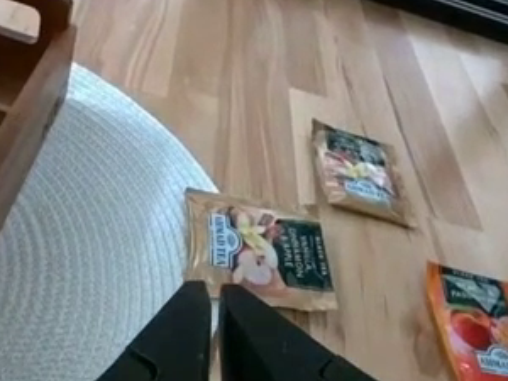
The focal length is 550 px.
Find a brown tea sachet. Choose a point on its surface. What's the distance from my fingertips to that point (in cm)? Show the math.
Where the fingertips would meet: pixel (224, 312), depth ≈ 11.0 cm
Brown tea sachet: pixel (258, 251), depth ≈ 28.1 cm
Ahead = object depth - fingertip depth = 28.1 - 11.0 = 17.1 cm
Right of the fingertips ≈ 3.3 cm
Down from the fingertips ≈ -0.1 cm
Straight-line distance = sqrt(ahead^2 + right^2 + down^2) = sqrt(17.1^2 + 3.3^2 + (-0.1)^2) = 17.4 cm
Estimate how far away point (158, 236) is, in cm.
27.8
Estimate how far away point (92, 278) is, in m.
0.251
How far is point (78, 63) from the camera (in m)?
0.357
